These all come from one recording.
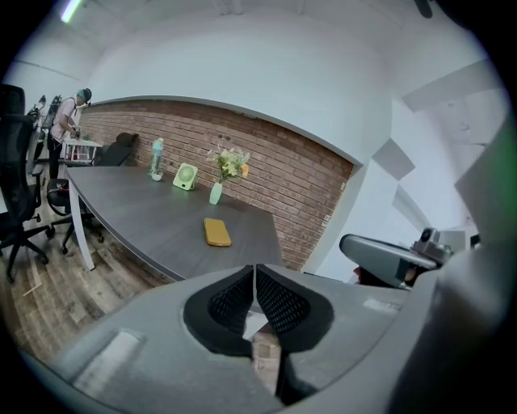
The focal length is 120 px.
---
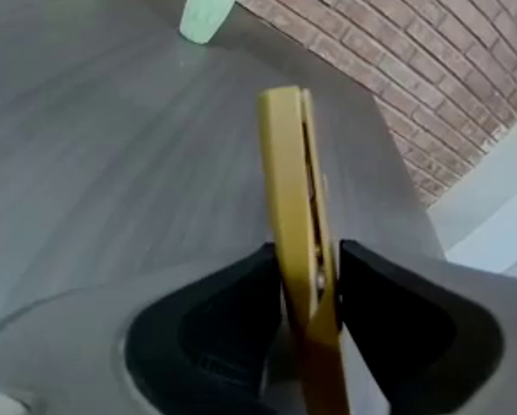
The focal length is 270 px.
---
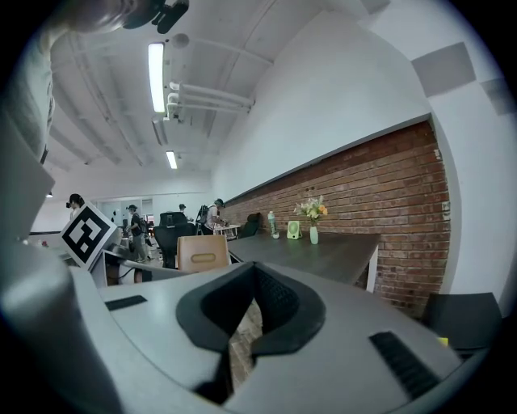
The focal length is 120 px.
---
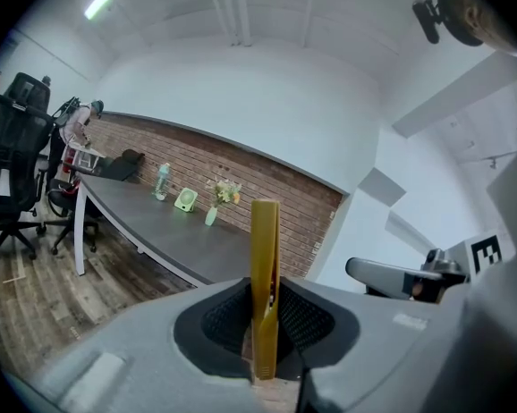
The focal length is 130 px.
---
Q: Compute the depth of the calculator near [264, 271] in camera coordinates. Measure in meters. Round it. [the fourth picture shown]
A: 0.09
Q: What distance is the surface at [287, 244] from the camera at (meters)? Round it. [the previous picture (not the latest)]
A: 0.96
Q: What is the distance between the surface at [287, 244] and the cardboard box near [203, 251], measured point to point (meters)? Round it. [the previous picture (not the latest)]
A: 0.89
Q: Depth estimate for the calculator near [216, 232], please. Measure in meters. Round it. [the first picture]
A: 0.41
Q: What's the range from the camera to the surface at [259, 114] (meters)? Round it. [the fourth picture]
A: 1.09
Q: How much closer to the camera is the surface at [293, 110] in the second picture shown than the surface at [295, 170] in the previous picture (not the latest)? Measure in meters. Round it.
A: 1.26
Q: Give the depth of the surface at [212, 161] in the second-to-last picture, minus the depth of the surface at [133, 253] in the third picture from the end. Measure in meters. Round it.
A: 4.25
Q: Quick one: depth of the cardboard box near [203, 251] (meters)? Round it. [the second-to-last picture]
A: 0.18
